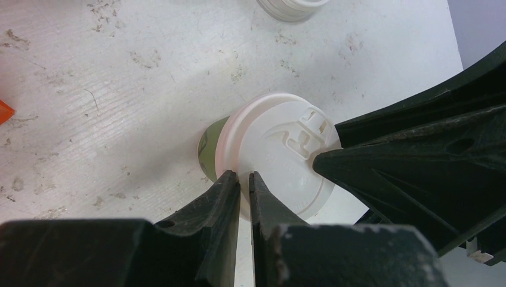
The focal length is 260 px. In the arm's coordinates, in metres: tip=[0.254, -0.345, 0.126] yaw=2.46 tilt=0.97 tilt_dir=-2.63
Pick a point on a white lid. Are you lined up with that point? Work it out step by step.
White lid: pixel (280, 131)
Spot straight below the gripper: (190, 162)
Gap right in the picture ≈ 0.024 m
Gap up in the picture ≈ 0.026 m
Picture right, in the arm's axes = (cos(yaw), sin(yaw)) = (cos(2.46), sin(2.46)) = (-0.777, 0.630)
Picture up, in the arm's axes = (-sin(yaw), cos(yaw)) = (-0.630, -0.777)
Move = gap right × picture right + gap up × picture up = 0.024 × (-0.777, 0.630) + 0.026 × (-0.630, -0.777) = (-0.035, -0.005) m
New position = tip + move = (0.254, -0.345) + (-0.035, -0.005) = (0.219, -0.350) m
Length of the move = √((-0.035)² + (-0.005)²) = 0.035 m
Lined up (within 0.02 m)? 0.035 ≥ 0.02, so no
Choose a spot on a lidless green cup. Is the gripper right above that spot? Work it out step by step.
Lidless green cup: pixel (204, 156)
Spot straight below the gripper: (190, 162)
Gap right in the picture ≈ 0.008 m
Gap up in the picture ≈ 0.006 m
Picture right, in the arm's axes = (cos(yaw), sin(yaw)) = (cos(2.46), sin(2.46)) = (-0.777, 0.630)
Picture up, in the arm's axes = (-sin(yaw), cos(yaw)) = (-0.630, -0.777)
Move = gap right × picture right + gap up × picture up = 0.008 × (-0.777, 0.630) + 0.006 × (-0.630, -0.777) = (-0.010, 0.000) m
New position = tip + move = (0.254, -0.345) + (-0.010, 0.000) = (0.244, -0.345) m
Length of the move = √((-0.010)² + 0.000²) = 0.010 m
Lined up (within 0.02 m)? 0.010 < 0.02, so yes
